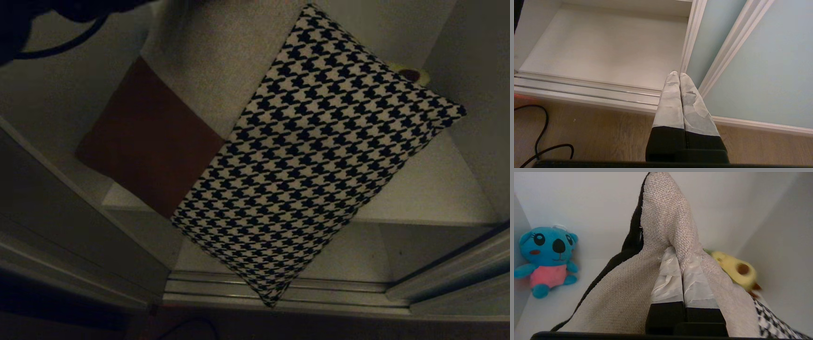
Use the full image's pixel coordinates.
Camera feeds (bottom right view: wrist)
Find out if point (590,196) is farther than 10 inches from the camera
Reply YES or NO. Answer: YES
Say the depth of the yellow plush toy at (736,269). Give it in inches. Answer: Maybe 26.6 inches.
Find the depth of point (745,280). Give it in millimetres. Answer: About 637 millimetres from the camera.
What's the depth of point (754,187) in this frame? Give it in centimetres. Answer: Close to 57.3 centimetres.
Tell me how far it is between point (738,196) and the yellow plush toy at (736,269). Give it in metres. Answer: ~0.306 metres
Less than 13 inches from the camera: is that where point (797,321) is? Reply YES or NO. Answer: NO
